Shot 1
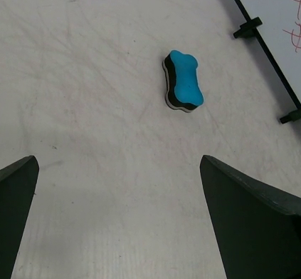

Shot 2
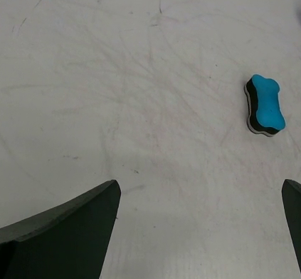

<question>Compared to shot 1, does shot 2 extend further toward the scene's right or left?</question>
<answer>left</answer>
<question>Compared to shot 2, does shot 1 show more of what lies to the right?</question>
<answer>yes</answer>
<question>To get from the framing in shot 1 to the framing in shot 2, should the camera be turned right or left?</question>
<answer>left</answer>
